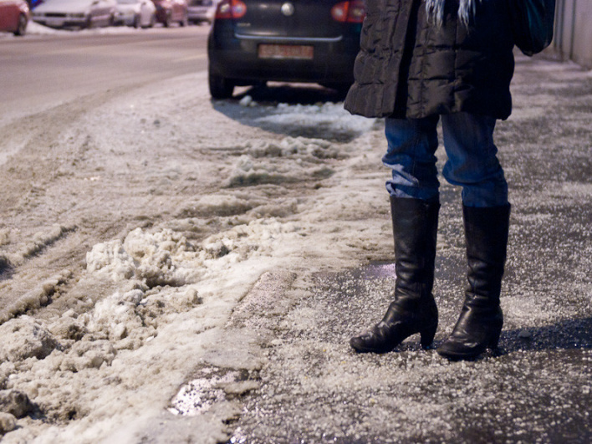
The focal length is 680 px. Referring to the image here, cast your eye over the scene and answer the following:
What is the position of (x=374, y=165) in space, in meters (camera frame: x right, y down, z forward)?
(0.59, -0.43, 5.15)

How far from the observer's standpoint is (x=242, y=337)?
95.3 inches

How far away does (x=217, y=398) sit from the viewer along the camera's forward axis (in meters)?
2.03

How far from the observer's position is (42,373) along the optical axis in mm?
2205

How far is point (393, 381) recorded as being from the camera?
2131mm

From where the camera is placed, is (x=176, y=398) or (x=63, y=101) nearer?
(x=176, y=398)

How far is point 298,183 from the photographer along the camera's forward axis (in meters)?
4.79

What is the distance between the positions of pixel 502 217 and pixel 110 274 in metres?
1.71

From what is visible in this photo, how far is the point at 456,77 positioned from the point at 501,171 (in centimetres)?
41

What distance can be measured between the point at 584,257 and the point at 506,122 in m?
4.01

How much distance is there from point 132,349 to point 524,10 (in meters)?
1.71

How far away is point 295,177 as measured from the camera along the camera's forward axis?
4887 mm

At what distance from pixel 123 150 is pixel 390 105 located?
149 inches

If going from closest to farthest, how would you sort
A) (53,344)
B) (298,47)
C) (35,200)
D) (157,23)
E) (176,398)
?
1. (176,398)
2. (53,344)
3. (35,200)
4. (298,47)
5. (157,23)

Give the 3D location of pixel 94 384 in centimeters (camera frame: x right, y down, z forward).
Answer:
(-64, 51, 215)

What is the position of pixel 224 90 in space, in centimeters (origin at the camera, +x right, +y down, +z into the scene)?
(-86, -158, 822)

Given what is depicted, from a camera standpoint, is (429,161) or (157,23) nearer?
(429,161)

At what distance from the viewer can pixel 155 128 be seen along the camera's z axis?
648cm

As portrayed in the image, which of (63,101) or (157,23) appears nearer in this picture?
(63,101)

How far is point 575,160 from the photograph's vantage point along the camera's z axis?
5265 millimetres

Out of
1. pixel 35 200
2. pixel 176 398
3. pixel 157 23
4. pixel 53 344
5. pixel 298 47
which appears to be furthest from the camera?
pixel 157 23

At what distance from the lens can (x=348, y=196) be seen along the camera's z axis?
429 cm

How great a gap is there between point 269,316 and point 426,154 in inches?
33.7
